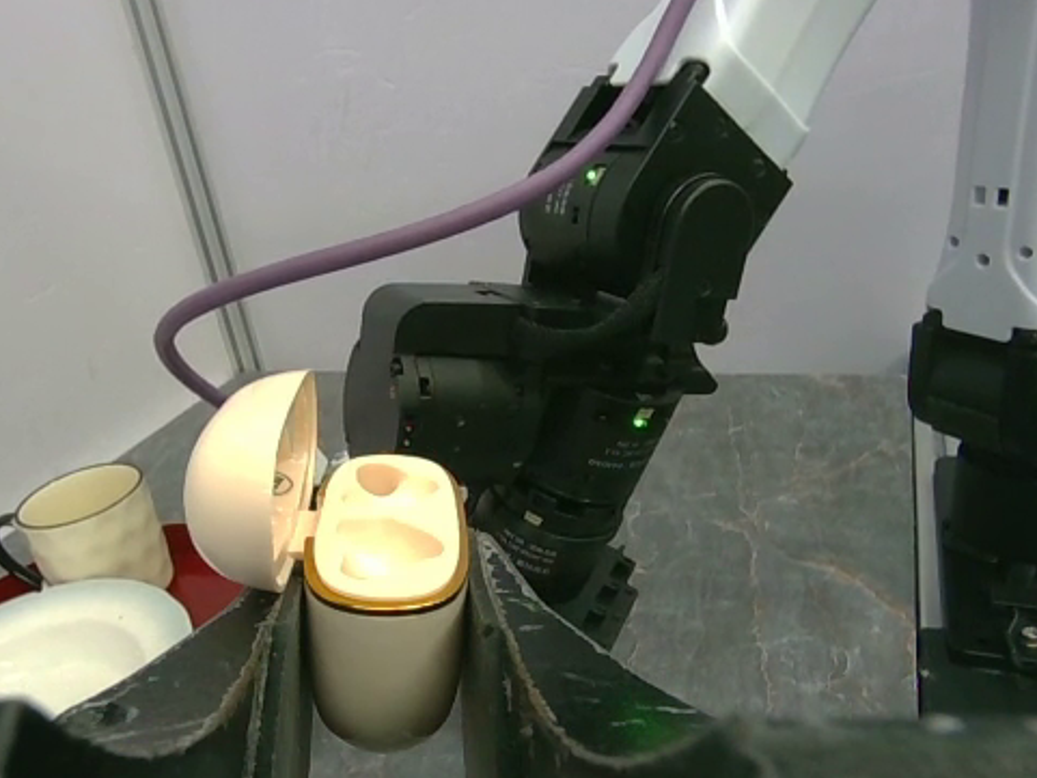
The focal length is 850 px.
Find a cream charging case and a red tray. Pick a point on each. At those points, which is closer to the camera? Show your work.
Cream charging case: pixel (382, 544), depth: about 11.9 cm
Red tray: pixel (197, 587), depth: about 61.1 cm
Compare the depths: 11.9 < 61.1
Closer to the camera: cream charging case
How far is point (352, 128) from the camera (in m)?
0.859
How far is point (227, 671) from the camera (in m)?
0.088
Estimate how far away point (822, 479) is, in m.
0.584
